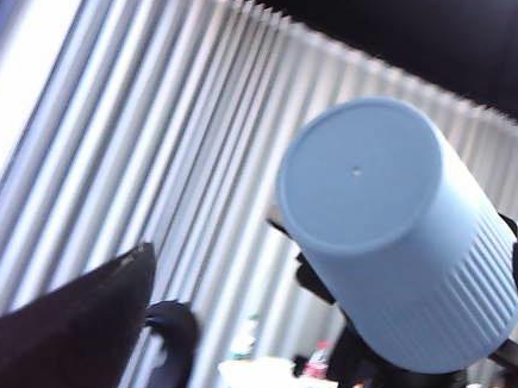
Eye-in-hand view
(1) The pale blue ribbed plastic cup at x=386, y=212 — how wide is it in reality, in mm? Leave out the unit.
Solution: 73
